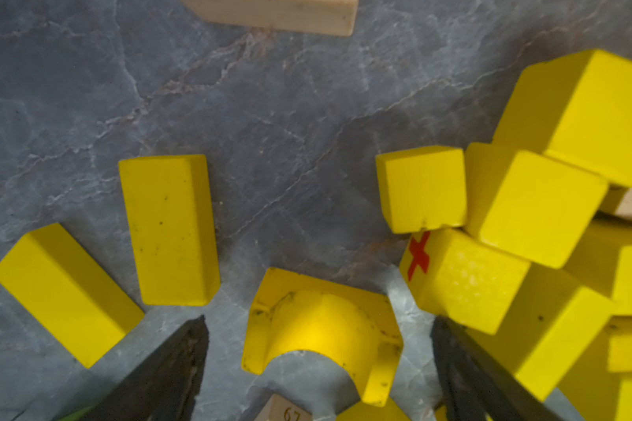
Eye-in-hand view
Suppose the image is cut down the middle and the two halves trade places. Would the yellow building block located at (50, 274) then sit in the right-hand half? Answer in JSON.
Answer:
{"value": "yes"}
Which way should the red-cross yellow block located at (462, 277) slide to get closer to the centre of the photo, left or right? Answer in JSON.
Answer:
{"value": "left"}
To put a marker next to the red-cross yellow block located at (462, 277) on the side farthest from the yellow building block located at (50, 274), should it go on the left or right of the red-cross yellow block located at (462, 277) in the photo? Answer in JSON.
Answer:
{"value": "right"}
